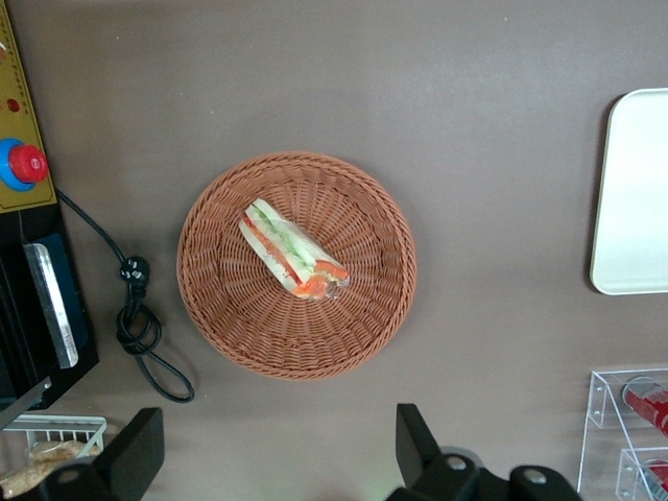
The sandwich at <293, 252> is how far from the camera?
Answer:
43.8 centimeters.
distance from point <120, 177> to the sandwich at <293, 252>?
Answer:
26.8 centimeters.
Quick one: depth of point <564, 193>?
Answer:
53.1 centimeters.
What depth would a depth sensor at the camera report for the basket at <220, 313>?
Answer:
53.4 centimeters.
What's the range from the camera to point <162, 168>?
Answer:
52.1 centimeters.
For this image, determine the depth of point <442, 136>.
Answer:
51.2 centimeters.
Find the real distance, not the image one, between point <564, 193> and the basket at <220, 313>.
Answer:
48.0 centimeters.
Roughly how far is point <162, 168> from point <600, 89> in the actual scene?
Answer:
56.1 centimeters.
